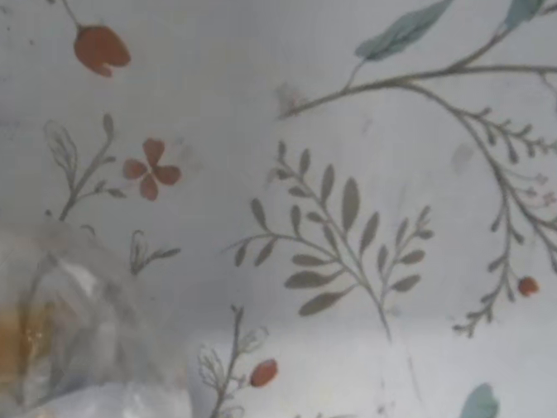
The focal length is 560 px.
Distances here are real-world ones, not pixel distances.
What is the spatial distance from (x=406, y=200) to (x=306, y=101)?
0.036 metres

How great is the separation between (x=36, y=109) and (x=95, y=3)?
0.024 metres

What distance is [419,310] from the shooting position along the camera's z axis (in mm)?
164

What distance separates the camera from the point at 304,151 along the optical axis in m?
0.142

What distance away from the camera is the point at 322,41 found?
141 millimetres

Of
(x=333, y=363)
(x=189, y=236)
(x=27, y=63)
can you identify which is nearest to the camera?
(x=27, y=63)

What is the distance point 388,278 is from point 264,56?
0.061 meters

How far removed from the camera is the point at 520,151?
17.2 centimetres

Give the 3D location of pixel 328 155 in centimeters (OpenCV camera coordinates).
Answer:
(1.0, -1.2, 14.5)

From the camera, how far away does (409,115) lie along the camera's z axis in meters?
0.155

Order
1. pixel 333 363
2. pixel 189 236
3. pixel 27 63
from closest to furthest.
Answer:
pixel 27 63 < pixel 189 236 < pixel 333 363

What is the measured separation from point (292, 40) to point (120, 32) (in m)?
0.040

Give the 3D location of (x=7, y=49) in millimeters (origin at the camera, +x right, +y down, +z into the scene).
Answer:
(-53, -31, 105)

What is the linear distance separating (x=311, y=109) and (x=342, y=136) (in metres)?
0.010

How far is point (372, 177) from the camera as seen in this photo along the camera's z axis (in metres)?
0.152

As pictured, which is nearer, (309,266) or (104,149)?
(104,149)

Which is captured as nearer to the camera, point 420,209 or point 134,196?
point 134,196

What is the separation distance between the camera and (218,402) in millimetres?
139

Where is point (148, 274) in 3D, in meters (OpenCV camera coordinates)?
(-0.029, 0.014, 0.126)

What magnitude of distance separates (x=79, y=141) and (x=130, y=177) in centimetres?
1.4

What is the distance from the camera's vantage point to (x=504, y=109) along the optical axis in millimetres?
168

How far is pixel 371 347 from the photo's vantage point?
0.159 metres
